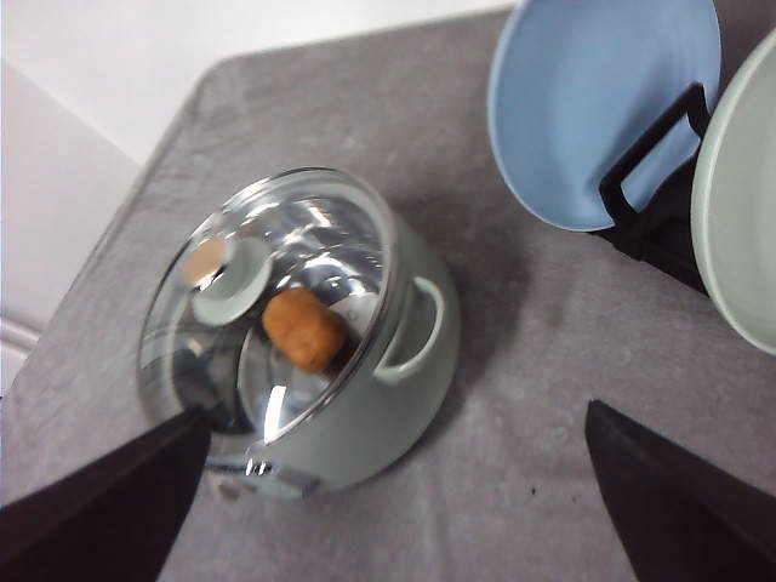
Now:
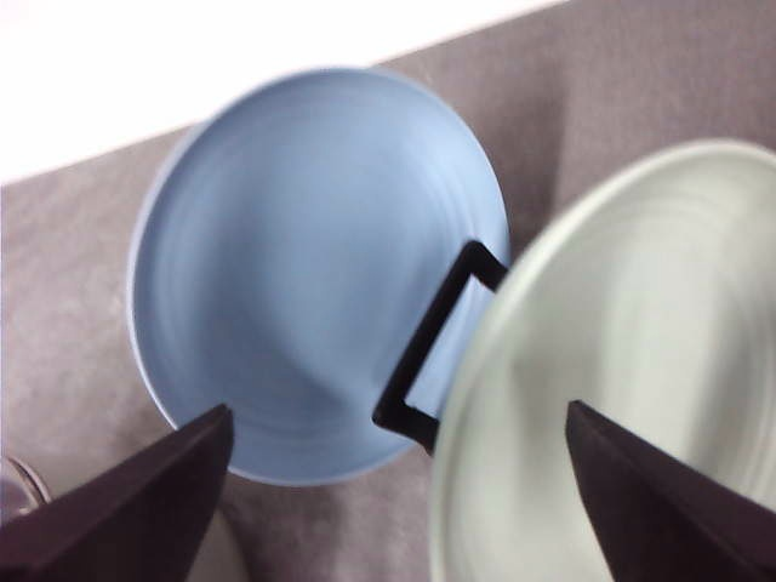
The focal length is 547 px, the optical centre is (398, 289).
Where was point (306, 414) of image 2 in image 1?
[547, 180]
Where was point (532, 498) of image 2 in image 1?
[742, 177]
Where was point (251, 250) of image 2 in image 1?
[553, 51]
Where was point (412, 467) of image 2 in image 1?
[594, 256]
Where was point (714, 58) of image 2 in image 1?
out of view
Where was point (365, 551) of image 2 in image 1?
[547, 301]
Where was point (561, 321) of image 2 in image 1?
out of view
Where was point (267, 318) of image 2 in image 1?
[544, 104]
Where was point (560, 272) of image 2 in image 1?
out of view
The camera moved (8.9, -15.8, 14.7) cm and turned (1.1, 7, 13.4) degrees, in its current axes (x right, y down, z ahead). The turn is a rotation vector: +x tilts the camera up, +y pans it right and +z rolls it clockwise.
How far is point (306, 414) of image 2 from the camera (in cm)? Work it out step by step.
Same point in image 1: (547, 180)
Lens distortion: small
Corrected for the turn = (547, 180) rotated by (-1.1, -7, -13.4) degrees = (450, 170)
Disparity in y = 170 − 414 = -244 px
Pixels from centre = 170 − 289 = -119 px
Depth = (focal length × move down − pixels from centre × move ahead) ÷ disparity = (547 × (-15.8) − (-119) × 14.7) ÷ (-244) = (-8642.6 − (-1749.3)) ÷ (-244) = -6893.3 ÷ (-244) = 28.3 cm
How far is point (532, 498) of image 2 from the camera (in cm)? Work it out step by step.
Same point in image 1: (742, 177)
Lens distortion: small
Corrected for the turn = (742, 177) rotated by (-1.1, -7, -13.4) degrees = (623, 130)
Disparity in y = 130 − 498 = -368 px
Pixels from centre = 130 − 289 = -159 px
Depth = (focal length × move down − pixels from centre × move ahead) ÷ disparity = (547 × (-15.8) − (-159) × 14.7) ÷ (-368) = (-8642.6 − (-2337.3)) ÷ (-368) = -6305.3 ÷ (-368) = 17.1 cm
